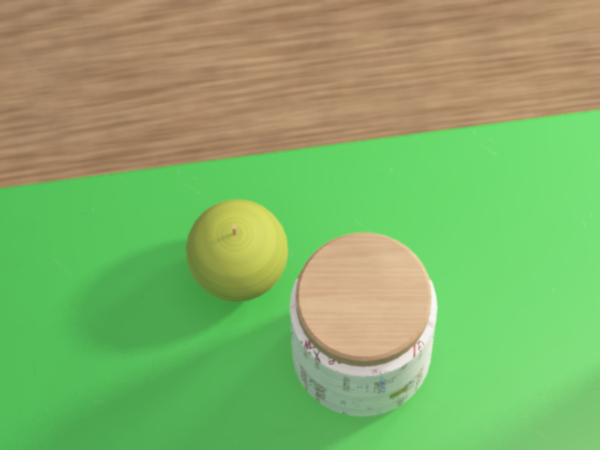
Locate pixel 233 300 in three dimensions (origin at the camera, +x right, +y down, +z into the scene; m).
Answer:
(-0.041, 0.047, 1.409)

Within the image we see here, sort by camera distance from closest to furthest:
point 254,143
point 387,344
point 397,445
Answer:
1. point 387,344
2. point 397,445
3. point 254,143

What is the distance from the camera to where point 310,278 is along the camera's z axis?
1.328 metres

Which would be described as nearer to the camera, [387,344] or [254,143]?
[387,344]

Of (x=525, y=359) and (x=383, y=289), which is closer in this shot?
(x=383, y=289)

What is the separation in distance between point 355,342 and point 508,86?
1214mm

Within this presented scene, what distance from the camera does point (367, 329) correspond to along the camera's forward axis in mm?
1316

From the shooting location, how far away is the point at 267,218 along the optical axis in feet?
4.604

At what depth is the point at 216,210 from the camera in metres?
1.404

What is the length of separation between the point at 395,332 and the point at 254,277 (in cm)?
11.8

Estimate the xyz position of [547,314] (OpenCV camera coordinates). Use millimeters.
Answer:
(156, 56, 1431)

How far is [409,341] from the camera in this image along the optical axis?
51.73 inches

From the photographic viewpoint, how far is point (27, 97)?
98.13 inches

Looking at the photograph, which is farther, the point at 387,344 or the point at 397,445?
the point at 397,445

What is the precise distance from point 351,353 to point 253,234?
121 mm

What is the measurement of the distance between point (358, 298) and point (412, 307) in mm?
32

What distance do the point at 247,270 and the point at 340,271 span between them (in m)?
0.082

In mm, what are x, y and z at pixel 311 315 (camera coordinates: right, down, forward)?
(7, 53, 1320)

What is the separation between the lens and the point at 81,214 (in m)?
1.460

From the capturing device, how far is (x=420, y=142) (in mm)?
1476

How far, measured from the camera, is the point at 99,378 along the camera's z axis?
4.654ft

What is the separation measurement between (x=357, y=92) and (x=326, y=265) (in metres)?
1.173

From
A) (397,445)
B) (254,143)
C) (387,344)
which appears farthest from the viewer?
(254,143)
